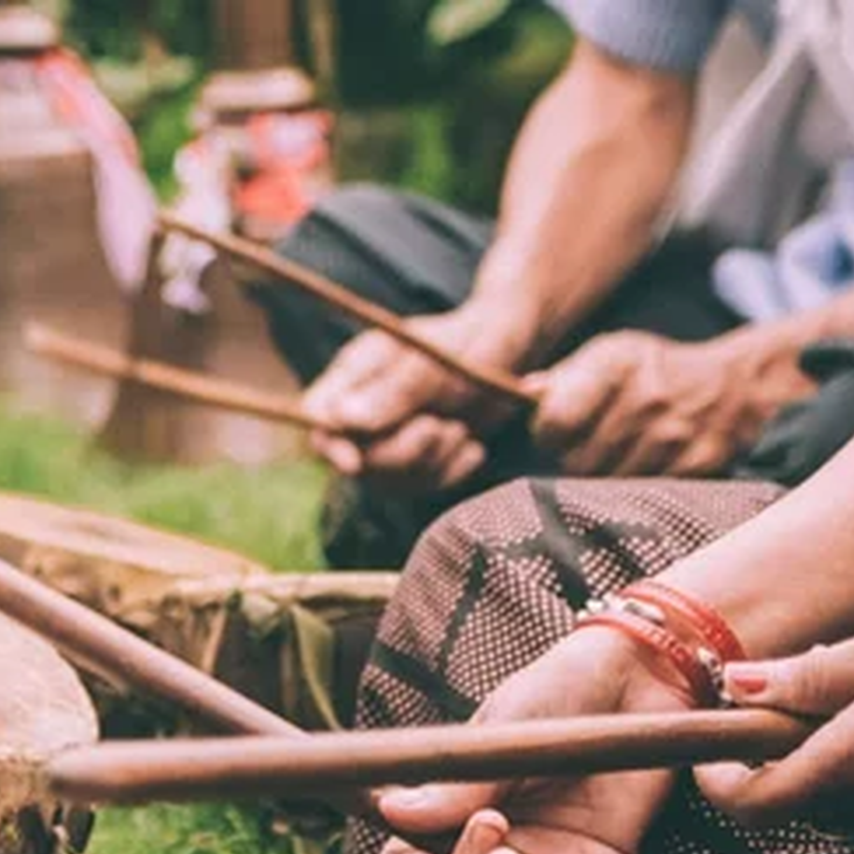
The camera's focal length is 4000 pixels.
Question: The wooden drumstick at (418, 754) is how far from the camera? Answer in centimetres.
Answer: 139.8 centimetres

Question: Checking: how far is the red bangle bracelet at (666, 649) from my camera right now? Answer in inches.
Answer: 67.0 inches

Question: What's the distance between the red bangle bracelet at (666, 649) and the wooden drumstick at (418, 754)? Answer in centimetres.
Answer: 33.4 centimetres

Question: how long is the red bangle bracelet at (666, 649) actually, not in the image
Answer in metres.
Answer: 0.064 metres

